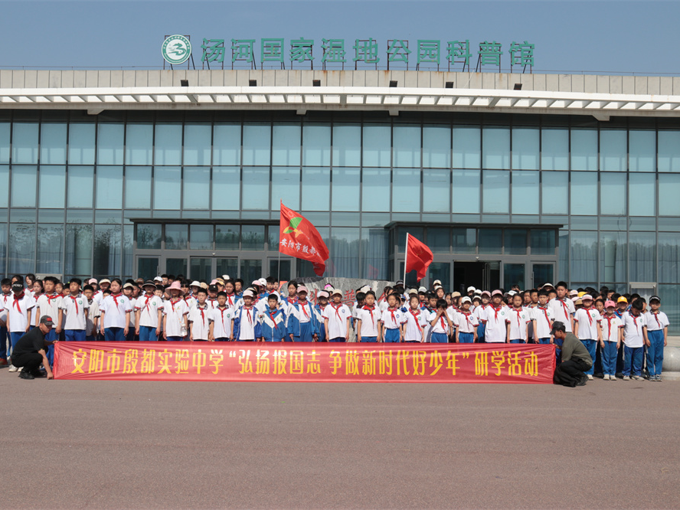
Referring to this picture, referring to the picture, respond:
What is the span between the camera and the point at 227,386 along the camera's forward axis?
10.1 metres

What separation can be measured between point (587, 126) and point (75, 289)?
19056 mm

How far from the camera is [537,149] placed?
23.0 meters

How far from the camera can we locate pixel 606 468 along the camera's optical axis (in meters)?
5.80

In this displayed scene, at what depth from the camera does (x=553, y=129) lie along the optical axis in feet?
75.8

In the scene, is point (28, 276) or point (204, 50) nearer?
point (28, 276)

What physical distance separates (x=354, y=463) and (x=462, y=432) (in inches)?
71.9

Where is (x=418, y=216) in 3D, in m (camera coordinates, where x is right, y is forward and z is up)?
(2.89, 22.66, 1.42)

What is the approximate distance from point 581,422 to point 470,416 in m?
1.37

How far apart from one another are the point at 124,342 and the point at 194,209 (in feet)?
40.2

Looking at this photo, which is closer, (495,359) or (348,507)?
(348,507)

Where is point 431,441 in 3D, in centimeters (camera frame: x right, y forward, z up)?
(99, 664, -201)

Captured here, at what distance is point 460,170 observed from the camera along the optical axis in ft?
75.1

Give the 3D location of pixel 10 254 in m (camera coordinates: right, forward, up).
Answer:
(-12.20, 22.58, 0.01)

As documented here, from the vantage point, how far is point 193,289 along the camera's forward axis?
43.8 ft

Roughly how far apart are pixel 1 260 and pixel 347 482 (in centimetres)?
2146

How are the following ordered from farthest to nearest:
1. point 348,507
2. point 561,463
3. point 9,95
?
1. point 9,95
2. point 561,463
3. point 348,507

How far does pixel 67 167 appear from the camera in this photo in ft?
74.8

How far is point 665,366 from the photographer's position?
39.8 ft

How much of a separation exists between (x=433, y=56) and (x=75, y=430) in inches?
746

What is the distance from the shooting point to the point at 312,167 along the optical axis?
898 inches

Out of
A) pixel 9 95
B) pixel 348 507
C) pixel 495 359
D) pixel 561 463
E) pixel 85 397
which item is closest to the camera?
pixel 348 507

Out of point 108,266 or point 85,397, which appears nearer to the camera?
point 85,397
